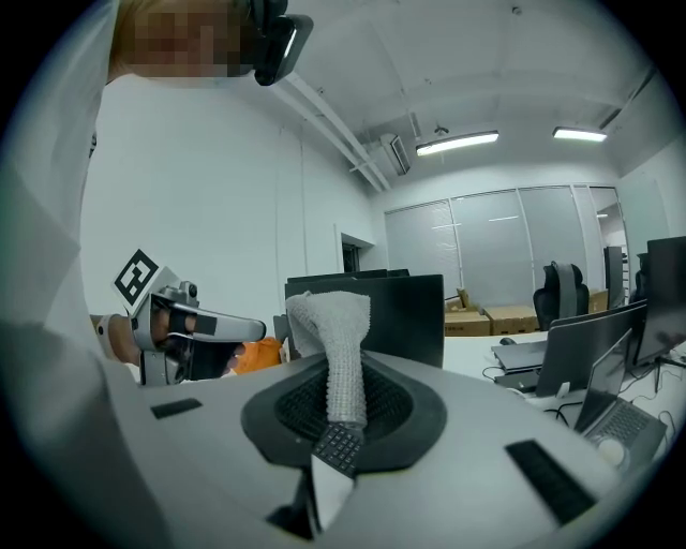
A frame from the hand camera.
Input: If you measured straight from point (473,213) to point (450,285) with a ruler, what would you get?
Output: Point (473,213) and point (450,285) sit about 1.24 m from each other.
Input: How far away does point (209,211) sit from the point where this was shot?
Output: The estimated depth of point (209,211) from the camera is 0.81 m.
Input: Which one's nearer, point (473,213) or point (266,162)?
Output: For point (473,213) versus point (266,162), closer to the camera is point (266,162).
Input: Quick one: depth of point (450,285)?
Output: The camera sees point (450,285) at a depth of 2.39 m.
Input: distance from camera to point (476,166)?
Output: The z-distance from the camera to point (476,166) is 2.03 m.
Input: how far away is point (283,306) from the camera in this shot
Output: Relative to the camera, point (283,306) sits at a depth of 1.25 m.
